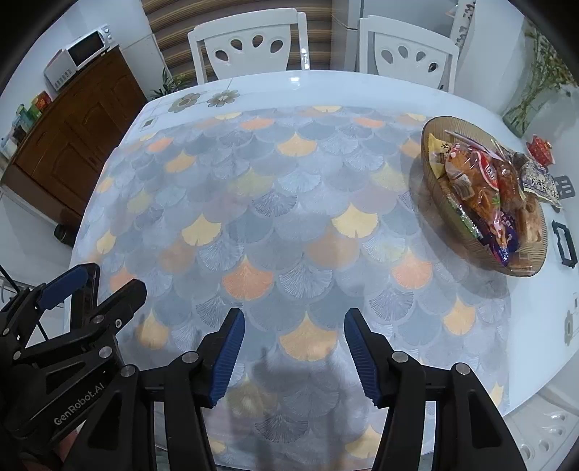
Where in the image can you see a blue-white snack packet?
(540,182)

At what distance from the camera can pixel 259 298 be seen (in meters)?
0.238

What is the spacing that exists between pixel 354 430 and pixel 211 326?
0.654 ft

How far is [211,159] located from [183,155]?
6.3cm

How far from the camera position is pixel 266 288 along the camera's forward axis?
9.51 inches

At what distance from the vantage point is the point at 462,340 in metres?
0.202

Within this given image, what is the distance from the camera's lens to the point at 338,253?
0.250m

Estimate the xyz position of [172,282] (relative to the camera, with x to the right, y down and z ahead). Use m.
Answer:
(-0.148, 0.032, 0.249)

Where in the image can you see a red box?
(540, 148)

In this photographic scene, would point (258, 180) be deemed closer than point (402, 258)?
No

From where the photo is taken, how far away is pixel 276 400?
0.655 ft

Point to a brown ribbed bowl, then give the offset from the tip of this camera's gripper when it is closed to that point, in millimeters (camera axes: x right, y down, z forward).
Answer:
(433, 188), offset (161, -113, 80)

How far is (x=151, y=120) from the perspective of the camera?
40.5cm

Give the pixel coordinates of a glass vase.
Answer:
[525,109]

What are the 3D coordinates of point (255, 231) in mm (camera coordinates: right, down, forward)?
(-43, -29, 265)

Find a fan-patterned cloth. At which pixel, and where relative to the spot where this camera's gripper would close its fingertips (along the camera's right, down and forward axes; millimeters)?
[274, 202], offset (-22, -104, 147)

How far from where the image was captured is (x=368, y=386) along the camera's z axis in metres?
0.070

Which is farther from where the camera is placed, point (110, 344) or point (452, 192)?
point (452, 192)

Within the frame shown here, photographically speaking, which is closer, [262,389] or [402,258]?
[262,389]

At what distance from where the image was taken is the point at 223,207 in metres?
0.279

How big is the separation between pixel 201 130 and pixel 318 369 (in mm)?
413

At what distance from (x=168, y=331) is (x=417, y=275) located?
30.5 cm
